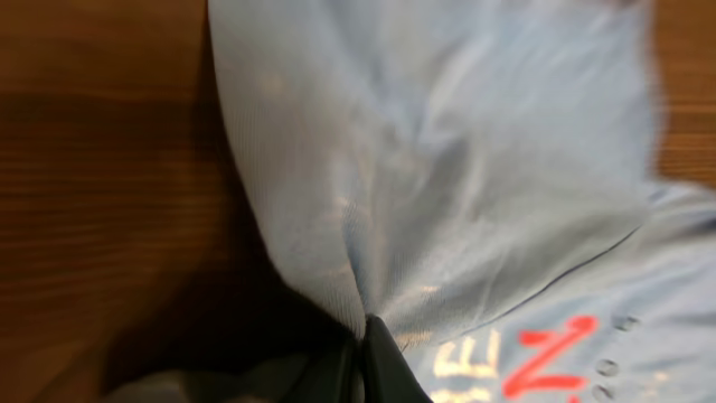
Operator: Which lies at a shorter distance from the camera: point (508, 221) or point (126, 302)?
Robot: point (126, 302)
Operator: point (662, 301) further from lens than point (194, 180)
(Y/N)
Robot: Y
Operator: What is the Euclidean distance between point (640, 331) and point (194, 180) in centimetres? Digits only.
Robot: 23.5
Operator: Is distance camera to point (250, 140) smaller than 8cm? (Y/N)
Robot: N
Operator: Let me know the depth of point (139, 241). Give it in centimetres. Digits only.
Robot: 11.3
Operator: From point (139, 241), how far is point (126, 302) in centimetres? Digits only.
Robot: 2.2
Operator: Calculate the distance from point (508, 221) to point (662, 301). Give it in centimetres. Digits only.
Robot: 12.1
